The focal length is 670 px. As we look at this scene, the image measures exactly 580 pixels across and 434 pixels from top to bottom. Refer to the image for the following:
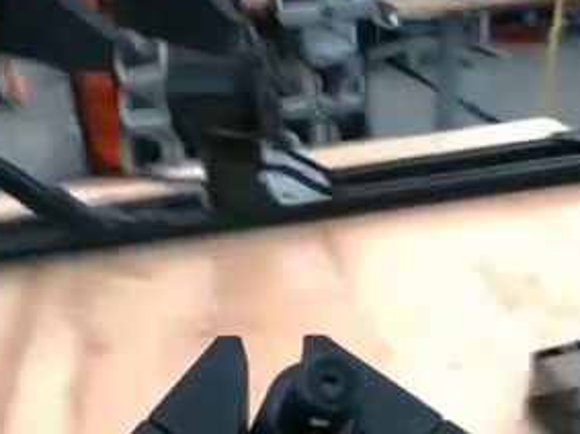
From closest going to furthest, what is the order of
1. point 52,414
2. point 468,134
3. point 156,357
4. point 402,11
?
point 52,414 < point 156,357 < point 468,134 < point 402,11

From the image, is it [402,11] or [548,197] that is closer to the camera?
[548,197]

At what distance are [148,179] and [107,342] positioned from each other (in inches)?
12.03

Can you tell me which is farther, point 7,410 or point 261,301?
point 261,301

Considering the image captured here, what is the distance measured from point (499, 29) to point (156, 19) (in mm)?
4723

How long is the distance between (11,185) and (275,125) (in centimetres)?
23.2

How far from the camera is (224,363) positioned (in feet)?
0.299

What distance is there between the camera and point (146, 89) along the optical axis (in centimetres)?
215.2

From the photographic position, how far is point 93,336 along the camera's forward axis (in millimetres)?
457

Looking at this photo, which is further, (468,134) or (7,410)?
(468,134)

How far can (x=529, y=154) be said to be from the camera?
671mm

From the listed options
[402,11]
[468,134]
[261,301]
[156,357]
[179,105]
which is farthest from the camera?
[402,11]

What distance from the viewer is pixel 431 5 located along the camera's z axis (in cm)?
213.8

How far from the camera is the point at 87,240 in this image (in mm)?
571

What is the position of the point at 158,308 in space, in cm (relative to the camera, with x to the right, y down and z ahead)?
(-9.9, 6.8, 48.7)

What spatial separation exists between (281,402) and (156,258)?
495 mm

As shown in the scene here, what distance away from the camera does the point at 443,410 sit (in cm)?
37.5

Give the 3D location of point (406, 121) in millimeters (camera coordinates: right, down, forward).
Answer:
(543, -452, 3301)

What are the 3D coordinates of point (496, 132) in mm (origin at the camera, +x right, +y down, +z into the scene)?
(225, -93, 773)

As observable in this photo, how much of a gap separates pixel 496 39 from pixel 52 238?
4.466m

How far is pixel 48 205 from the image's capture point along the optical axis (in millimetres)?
553

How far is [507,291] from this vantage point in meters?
0.483

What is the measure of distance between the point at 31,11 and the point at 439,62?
8.406 ft
